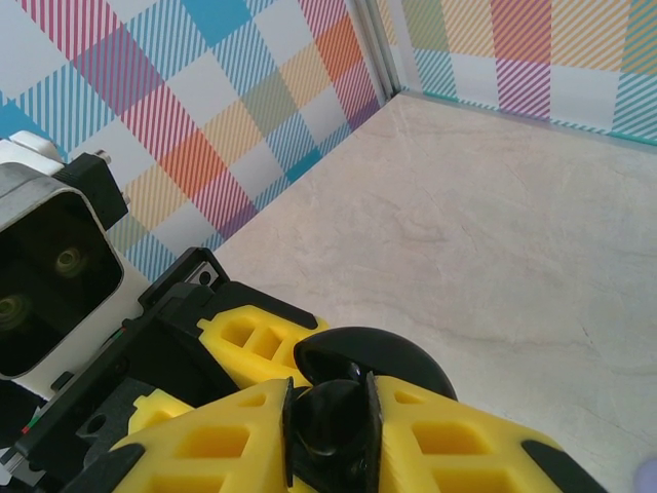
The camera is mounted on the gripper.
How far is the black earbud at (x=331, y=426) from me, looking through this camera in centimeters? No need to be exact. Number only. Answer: 8
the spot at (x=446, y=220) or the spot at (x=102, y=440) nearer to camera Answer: spot at (x=102, y=440)
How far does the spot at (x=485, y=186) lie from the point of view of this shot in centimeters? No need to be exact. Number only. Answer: 56
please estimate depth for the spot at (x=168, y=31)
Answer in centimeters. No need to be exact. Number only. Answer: 58
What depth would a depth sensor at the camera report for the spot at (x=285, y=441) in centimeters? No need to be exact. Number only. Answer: 8
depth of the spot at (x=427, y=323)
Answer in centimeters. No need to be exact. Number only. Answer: 47
